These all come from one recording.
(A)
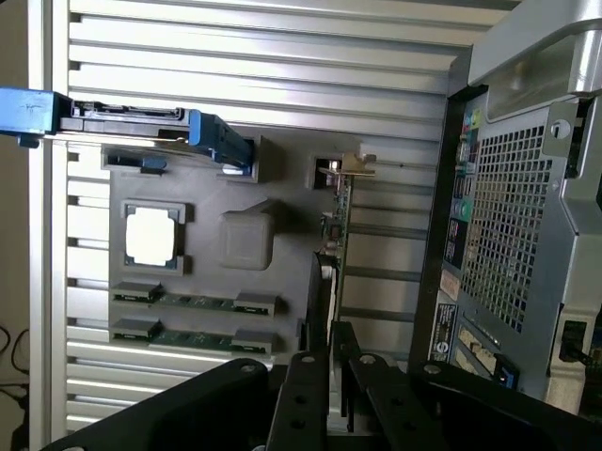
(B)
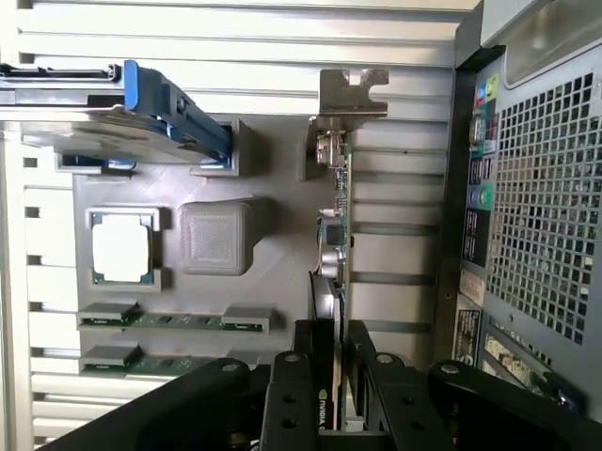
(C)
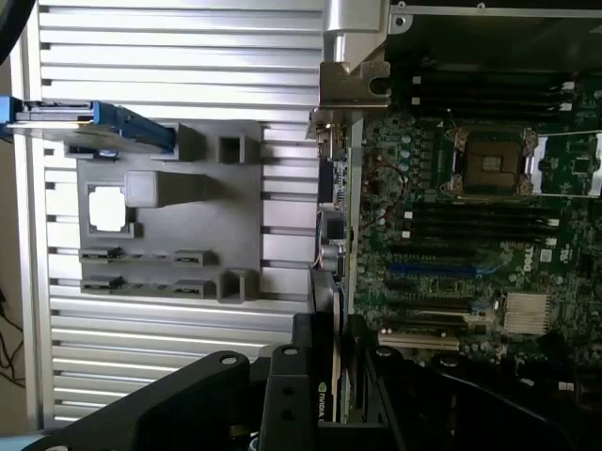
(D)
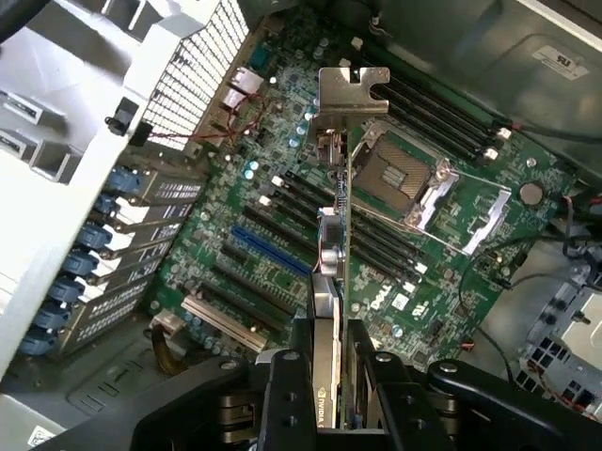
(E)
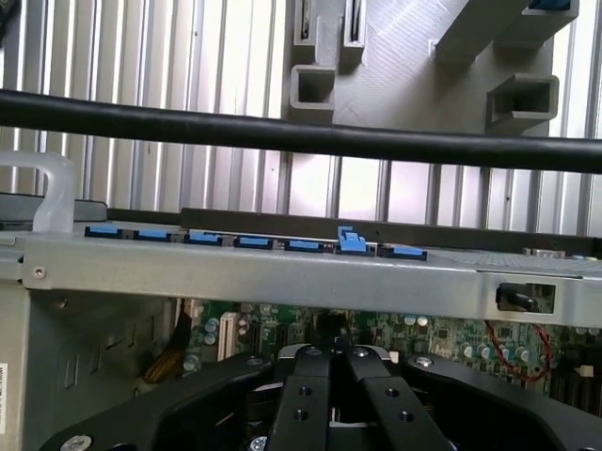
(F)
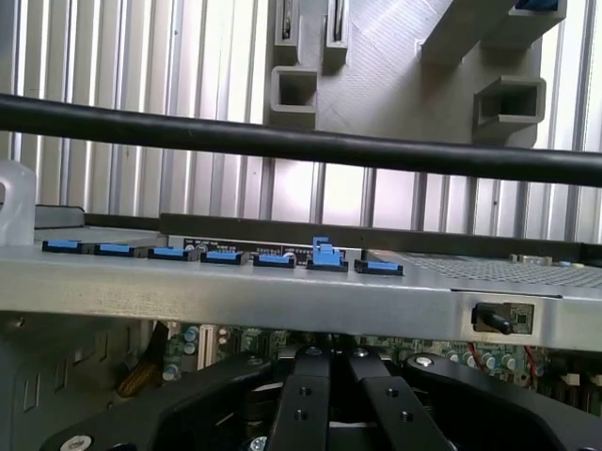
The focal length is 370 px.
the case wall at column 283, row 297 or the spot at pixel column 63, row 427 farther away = spot at pixel column 63, row 427
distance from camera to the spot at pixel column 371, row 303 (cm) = 11.7
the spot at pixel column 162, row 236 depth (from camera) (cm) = 26.5
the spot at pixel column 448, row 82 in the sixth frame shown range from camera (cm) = 27.7
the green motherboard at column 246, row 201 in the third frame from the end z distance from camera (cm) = 34.3
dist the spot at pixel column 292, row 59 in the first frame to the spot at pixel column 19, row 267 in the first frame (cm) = 133.6
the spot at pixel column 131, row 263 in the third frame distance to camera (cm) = 43.6
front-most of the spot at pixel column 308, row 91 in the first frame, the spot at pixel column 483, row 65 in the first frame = spot at pixel column 483, row 65 in the first frame
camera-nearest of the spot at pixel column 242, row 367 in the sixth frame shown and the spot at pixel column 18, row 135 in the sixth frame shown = spot at pixel column 242, row 367 in the sixth frame shown
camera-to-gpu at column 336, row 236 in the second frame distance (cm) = 15.5
